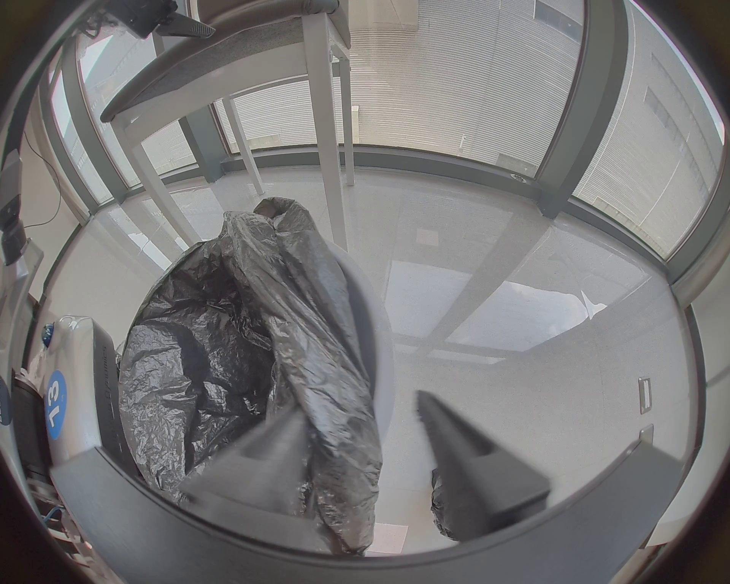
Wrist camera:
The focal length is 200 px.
Query: Quick one: depth of the point at 418,229? Roughly is fine. Tell me briefly.
Result: The depth at the point at 418,229 is 491 millimeters.
Query: Find which of the point at 385,215 and the point at 310,185 lies farther from the camera. Answer in a sentence.
Result: Ranking the point at 385,215 and the point at 310,185 by depth, the farther comes out as the point at 310,185.
Query: For this image, is the point at 367,118 less than 300 millimeters away from the camera?
Result: No.
Query: is the point at 251,125 closer than 300 millimeters to the camera
Result: No.
Query: From where this photo was taken, how far away is the point at 423,319? Roughly is fine. Answer in a sentence.
Result: The distance between the lens and the point at 423,319 is 360 millimeters.
